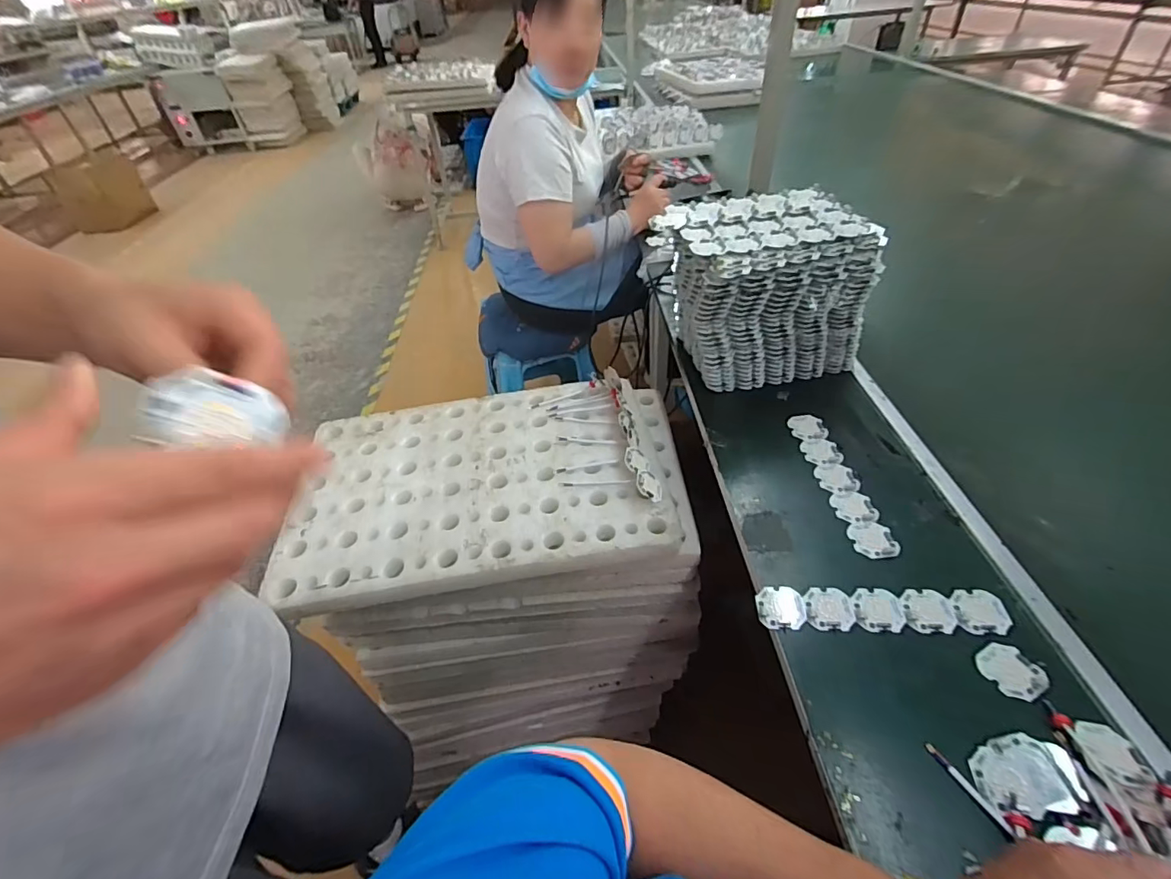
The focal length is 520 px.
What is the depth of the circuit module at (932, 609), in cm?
52.6
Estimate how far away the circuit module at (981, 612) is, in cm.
51.9
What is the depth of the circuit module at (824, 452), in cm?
69.7
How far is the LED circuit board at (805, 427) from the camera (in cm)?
73.0
